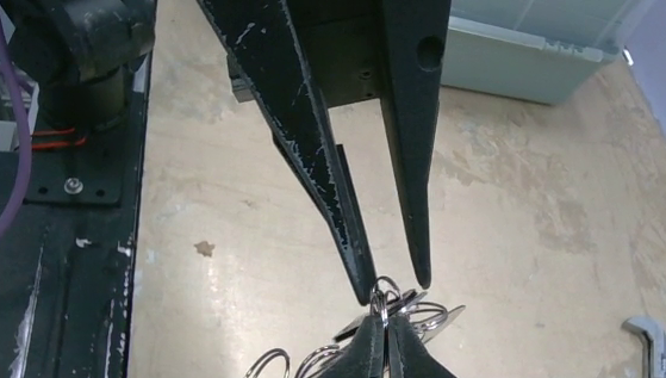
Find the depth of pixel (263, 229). Roughly 476 mm
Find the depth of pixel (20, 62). Roughly 402 mm
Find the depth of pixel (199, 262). Roughly 445 mm
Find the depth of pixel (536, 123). Roughly 661 mm
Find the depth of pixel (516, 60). Roughly 593 mm
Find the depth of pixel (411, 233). Roughly 165 mm
